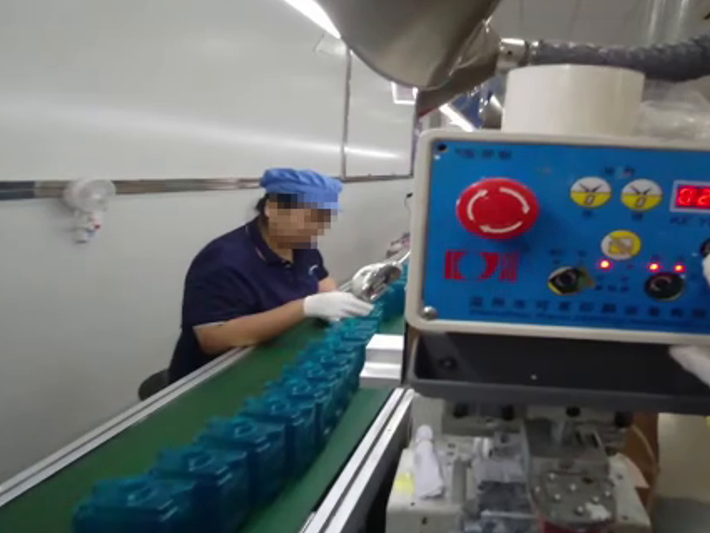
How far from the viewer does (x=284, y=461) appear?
76.5 cm

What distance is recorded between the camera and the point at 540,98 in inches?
11.47

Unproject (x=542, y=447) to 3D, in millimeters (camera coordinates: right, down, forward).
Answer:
(155, 198, 433)

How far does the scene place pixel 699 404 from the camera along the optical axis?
279mm

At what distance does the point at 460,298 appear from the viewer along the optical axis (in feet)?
0.913

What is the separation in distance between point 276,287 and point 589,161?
1.324 meters

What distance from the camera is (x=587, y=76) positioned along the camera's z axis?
0.280 meters

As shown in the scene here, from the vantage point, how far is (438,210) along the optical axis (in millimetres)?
265

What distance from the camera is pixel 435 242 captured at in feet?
0.891

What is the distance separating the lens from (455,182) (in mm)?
256

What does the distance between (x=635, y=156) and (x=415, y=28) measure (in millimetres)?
528

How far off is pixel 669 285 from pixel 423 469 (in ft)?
1.840

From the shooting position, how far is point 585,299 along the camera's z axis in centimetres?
26.2

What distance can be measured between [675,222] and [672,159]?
0.043 metres

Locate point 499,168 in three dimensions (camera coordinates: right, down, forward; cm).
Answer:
(7.2, -6.5, 24.8)

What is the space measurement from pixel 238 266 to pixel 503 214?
1.280m

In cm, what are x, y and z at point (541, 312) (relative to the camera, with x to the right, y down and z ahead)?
(9.9, 3.3, 27.0)
